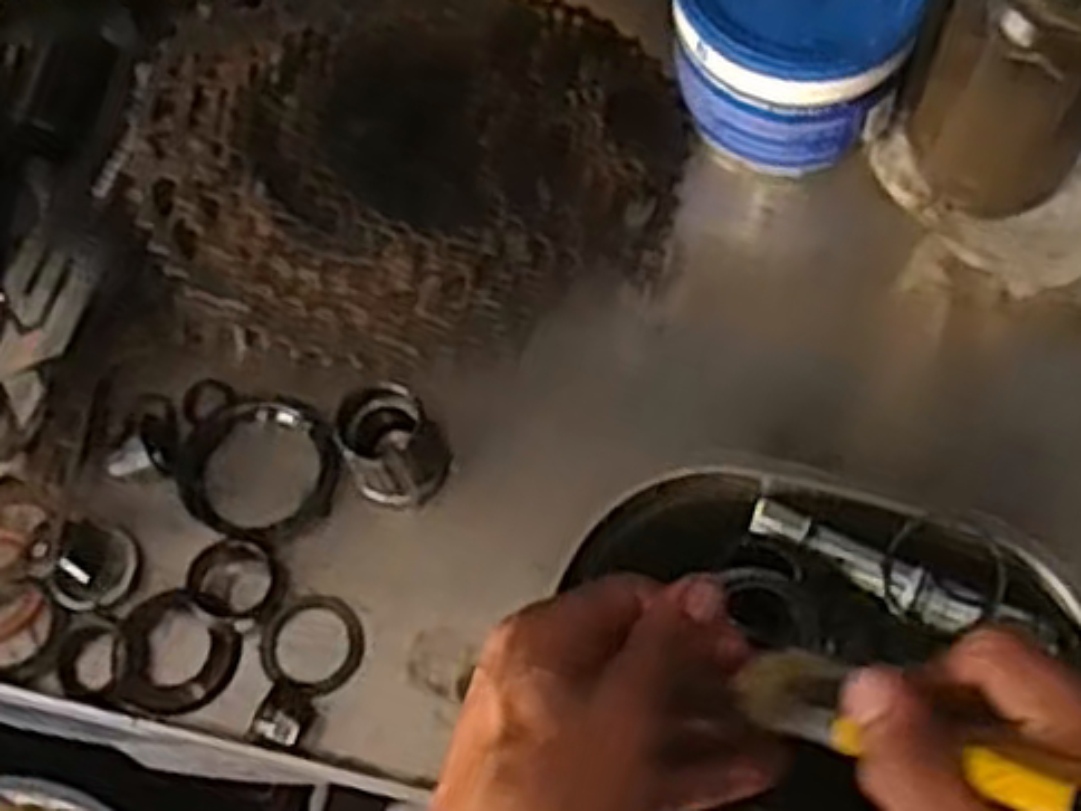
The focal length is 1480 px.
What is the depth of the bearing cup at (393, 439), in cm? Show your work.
Edges: (392, 384), (392, 508)
Actual span ~ 4.9 cm
Apparent span = 508 - 384 = 124 px
Depth = focal length * actual span / apparent span = 1480 * 4.9 / 124 = 58.5 cm
